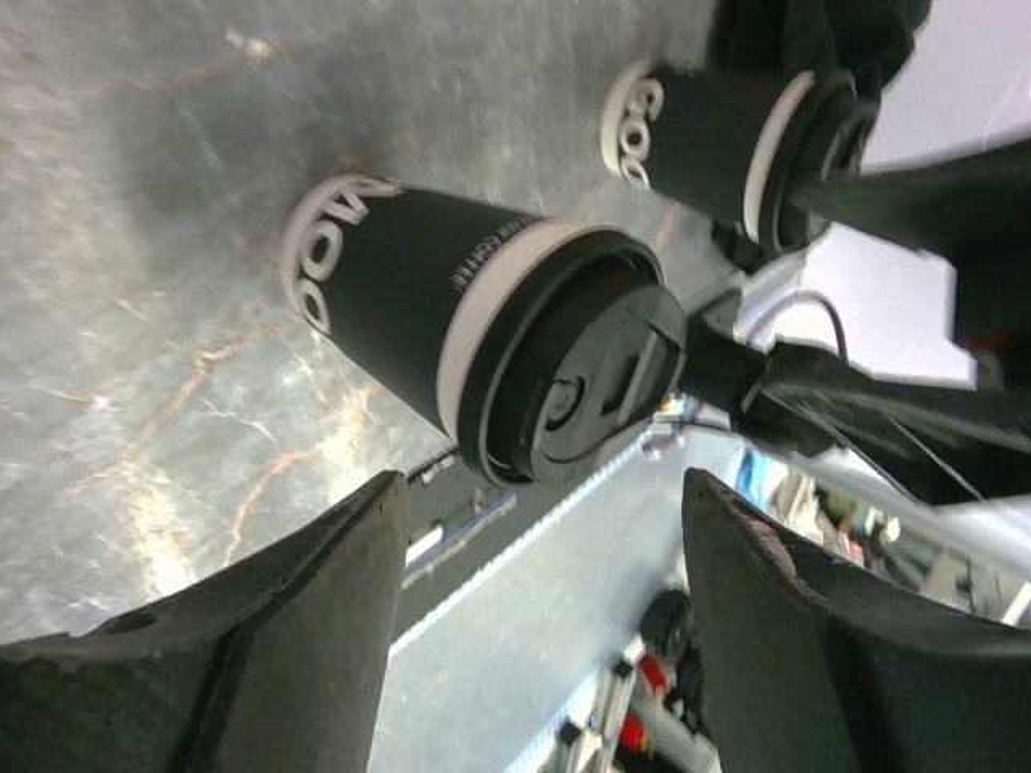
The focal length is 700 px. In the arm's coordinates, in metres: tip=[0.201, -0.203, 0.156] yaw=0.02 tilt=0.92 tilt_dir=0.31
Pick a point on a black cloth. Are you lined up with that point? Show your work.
Black cloth: pixel (774, 36)
Where the gripper would land if lowered straight down: (180, 273)
Offset right in the picture ~ 0.377 m
Offset up in the picture ~ 0.017 m
Picture right, in the arm's axes = (cos(yaw), sin(yaw)) = (cos(0.02), sin(0.02)) = (1.000, 0.020)
Picture up, in the arm's axes = (-sin(yaw), cos(yaw)) = (-0.020, 1.000)
Move = offset right * picture right + offset up * picture up = 0.377 * (1.000, 0.020) + 0.017 * (-0.020, 1.000) = (0.377, 0.025) m
New position = tip + move = (0.201, -0.203) + (0.377, 0.025) = (0.578, -0.178) m
Length of the move = sqrt(0.377**2 + 0.025**2) = 0.378 m
Lined up (within 0.02 m)? 0.378 >= 0.02, so no
